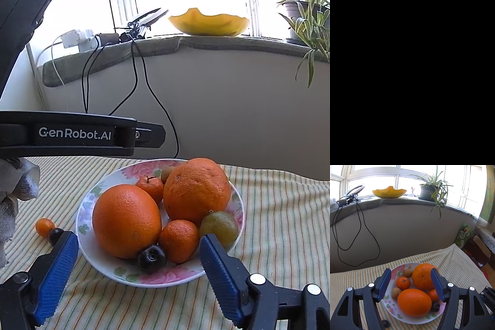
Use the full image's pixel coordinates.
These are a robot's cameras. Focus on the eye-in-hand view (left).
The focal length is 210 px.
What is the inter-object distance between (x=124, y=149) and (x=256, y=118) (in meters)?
0.417

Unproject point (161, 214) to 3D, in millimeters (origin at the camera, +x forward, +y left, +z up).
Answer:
(232, 3, -55)

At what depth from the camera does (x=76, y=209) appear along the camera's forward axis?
0.265 meters

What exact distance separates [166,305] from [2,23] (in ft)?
0.732

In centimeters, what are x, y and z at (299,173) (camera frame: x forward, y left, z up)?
(46.8, -34.8, -1.4)

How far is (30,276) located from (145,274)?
115mm

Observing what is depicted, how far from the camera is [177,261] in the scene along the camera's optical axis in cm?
16.8

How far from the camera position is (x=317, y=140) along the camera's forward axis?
409mm

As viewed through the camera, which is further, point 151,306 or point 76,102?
point 76,102

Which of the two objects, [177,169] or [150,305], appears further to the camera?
[177,169]

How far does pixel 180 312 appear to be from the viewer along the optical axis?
0.148 m

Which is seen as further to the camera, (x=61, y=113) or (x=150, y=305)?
(x=150, y=305)

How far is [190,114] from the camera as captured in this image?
48.3cm

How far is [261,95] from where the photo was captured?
40.7cm

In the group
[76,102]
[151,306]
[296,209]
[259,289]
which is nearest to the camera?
[259,289]

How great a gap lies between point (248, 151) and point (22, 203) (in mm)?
483

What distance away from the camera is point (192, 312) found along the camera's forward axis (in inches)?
5.79

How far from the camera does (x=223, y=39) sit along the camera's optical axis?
0.370 m

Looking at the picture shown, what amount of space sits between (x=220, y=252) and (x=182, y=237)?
0.243 feet

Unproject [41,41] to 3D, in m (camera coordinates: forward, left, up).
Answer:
(0.517, 0.379, 0.412)

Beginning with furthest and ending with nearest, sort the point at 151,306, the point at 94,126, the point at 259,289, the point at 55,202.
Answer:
the point at 55,202 → the point at 151,306 → the point at 94,126 → the point at 259,289

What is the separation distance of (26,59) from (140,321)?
2.315ft

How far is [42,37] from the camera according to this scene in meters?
0.518
